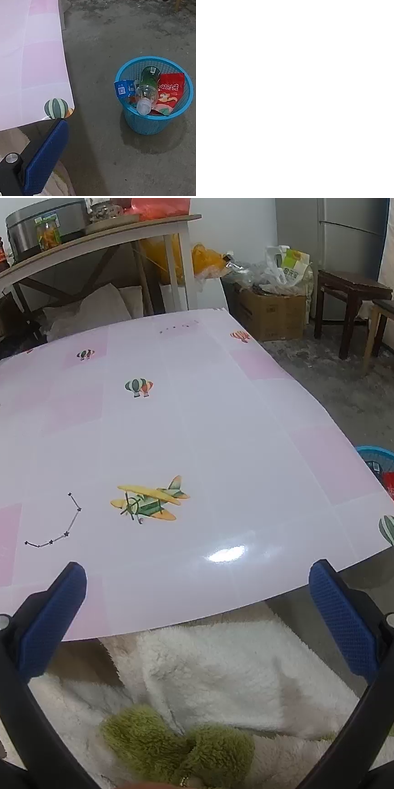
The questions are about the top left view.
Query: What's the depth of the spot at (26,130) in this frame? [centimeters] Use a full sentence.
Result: The z-distance from the camera to the spot at (26,130) is 73.8 cm.
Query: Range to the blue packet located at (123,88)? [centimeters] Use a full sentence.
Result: The blue packet located at (123,88) sits 51.9 cm from the camera.
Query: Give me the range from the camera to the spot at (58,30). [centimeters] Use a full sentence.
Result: The spot at (58,30) lies at roughly 32.2 cm from the camera.
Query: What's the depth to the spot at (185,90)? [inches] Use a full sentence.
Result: Seen from the camera, the spot at (185,90) lies at a depth of 21.7 in.
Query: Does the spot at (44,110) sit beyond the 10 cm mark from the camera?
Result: Yes.
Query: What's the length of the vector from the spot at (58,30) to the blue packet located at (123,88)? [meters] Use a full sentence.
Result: The direct distance between the spot at (58,30) and the blue packet located at (123,88) works out to 0.265 m.
